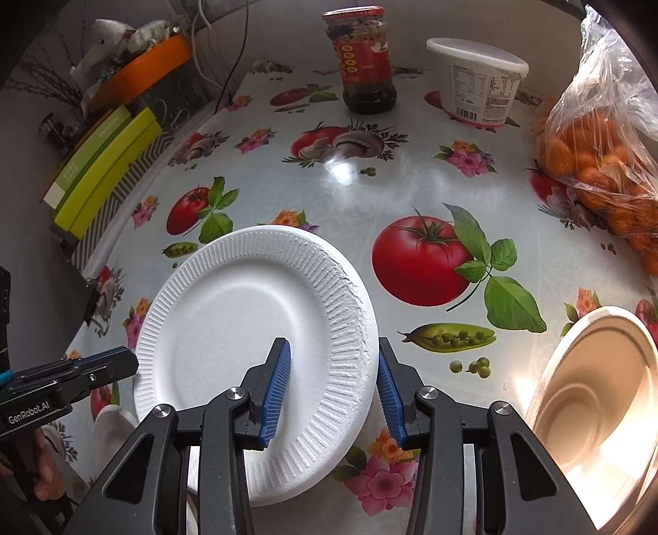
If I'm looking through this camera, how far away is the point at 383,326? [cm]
14.7 centimetres

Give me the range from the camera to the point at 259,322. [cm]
14.4 centimetres

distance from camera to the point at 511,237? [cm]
14.9 centimetres

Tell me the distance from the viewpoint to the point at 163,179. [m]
0.299 metres

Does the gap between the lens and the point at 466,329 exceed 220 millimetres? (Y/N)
N

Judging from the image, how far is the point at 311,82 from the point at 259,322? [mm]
423 millimetres

